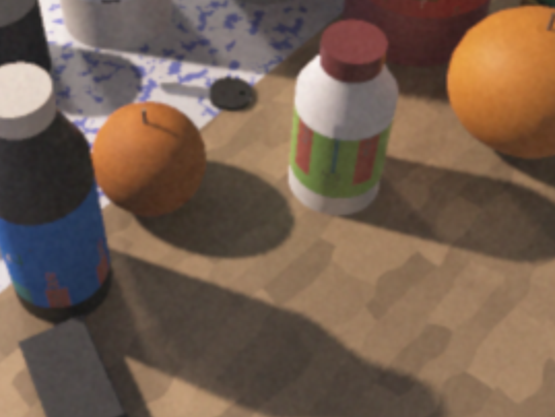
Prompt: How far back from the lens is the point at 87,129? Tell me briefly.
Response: The point at 87,129 appears at a camera distance of 19.6 inches.

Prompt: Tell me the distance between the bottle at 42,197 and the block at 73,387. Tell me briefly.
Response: The 3D distance between the bottle at 42,197 and the block at 73,387 comes to 3.7 inches.

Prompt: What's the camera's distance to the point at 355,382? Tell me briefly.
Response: The point at 355,382 lies at roughly 16.3 inches from the camera.

